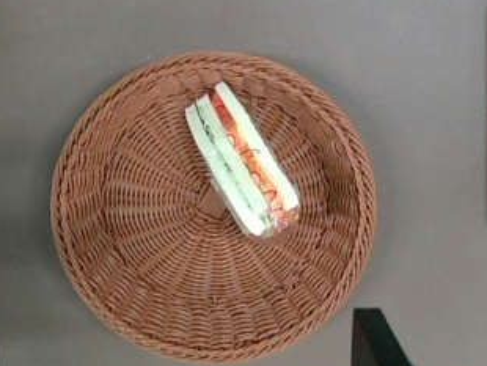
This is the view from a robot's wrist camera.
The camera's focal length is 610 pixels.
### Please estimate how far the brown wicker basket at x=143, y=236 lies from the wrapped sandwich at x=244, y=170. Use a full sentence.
Taking depth into account, the brown wicker basket at x=143, y=236 and the wrapped sandwich at x=244, y=170 are 159 millimeters apart.

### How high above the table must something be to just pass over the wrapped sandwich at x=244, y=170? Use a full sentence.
Measured up from the table, the highest point of the wrapped sandwich at x=244, y=170 is at 135 millimeters.

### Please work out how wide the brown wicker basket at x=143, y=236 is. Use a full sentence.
To fit around the brown wicker basket at x=143, y=236, the fingers should spread 288 millimeters.

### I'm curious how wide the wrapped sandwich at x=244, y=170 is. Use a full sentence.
The estimated width of the wrapped sandwich at x=244, y=170 is 54 millimeters.

